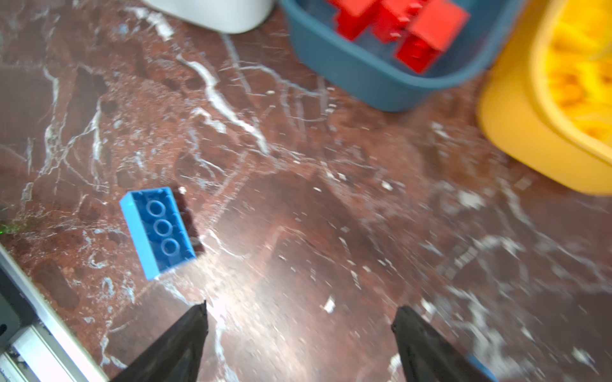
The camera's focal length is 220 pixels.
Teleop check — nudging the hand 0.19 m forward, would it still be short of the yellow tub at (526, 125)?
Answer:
nope
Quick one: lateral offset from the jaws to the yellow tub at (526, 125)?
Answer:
right by 15.6 cm
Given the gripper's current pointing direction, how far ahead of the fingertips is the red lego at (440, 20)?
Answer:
15.3 cm
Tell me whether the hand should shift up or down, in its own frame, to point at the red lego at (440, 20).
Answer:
up
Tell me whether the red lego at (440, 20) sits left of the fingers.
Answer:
nope
